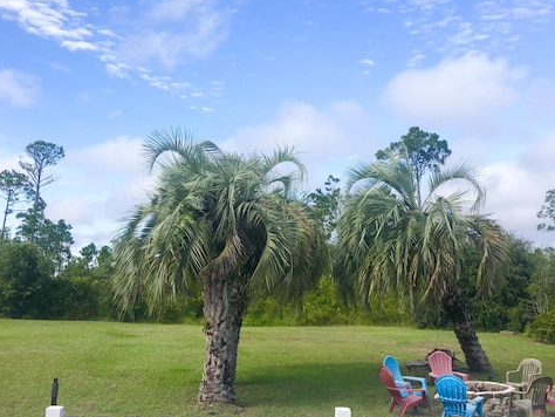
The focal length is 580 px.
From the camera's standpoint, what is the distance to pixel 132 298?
31.0 feet

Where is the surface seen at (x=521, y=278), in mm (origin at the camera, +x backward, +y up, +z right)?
(-29090, -3430, 11995)

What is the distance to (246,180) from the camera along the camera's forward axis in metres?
9.27

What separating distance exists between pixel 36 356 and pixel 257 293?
6.82 m

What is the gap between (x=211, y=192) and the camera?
9265 millimetres

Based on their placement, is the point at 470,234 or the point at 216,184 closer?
the point at 216,184

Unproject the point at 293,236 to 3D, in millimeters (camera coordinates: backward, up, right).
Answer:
(-9084, -429, 244)

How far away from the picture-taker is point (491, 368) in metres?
12.9

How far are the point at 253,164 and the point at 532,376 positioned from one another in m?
5.80

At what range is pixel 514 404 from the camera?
28.4 ft

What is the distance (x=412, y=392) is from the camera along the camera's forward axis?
29.9 feet

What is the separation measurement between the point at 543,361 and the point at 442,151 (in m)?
26.5

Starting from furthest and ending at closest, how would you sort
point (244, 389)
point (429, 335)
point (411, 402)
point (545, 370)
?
point (429, 335) > point (545, 370) > point (244, 389) > point (411, 402)

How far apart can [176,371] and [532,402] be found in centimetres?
698

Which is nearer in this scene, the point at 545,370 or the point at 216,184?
the point at 216,184

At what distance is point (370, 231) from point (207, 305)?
3.92 m

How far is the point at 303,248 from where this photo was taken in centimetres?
950

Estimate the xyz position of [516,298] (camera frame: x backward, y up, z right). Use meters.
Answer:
(-29.16, -4.42, 11.80)

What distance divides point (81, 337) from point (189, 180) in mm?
11720

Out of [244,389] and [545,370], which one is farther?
[545,370]

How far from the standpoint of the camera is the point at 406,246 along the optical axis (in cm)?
1119

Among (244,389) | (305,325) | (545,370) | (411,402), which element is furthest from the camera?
(305,325)

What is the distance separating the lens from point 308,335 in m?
22.0
